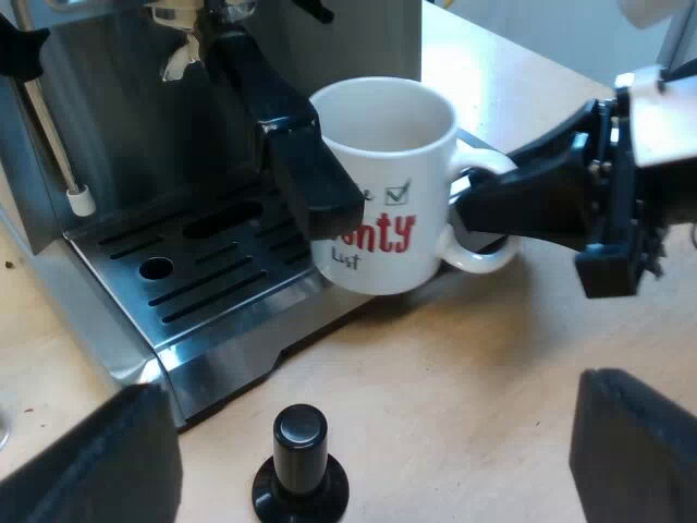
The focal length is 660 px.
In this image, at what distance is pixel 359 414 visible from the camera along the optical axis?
382 millimetres

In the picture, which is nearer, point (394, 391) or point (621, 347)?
point (394, 391)

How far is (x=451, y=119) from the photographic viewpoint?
0.34 m

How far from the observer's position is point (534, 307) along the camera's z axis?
45.5cm

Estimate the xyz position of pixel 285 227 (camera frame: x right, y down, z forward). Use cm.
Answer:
(-4.5, -3.2, 41.4)

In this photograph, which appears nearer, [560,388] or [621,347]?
[560,388]

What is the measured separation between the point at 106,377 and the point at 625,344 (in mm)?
319

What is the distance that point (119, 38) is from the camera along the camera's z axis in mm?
345

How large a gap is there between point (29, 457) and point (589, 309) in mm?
356

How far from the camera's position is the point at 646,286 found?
47.8 centimetres

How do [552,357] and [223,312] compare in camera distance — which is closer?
[223,312]

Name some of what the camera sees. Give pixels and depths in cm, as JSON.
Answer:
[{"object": "tamper", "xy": [300, 452], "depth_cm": 29.0}, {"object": "espresso machine", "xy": [120, 109], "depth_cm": 37.0}, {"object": "mug", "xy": [381, 163], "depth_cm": 30.9}, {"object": "table", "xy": [468, 371], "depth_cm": 41.1}]

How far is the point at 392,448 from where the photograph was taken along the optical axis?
36.8cm

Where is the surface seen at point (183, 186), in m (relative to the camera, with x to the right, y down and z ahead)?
(-0.113, -0.059, 0.429)

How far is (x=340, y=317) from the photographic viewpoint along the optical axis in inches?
17.14

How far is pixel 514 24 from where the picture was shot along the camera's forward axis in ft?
4.38

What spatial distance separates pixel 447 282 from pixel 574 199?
0.577 feet

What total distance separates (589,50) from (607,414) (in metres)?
1.28
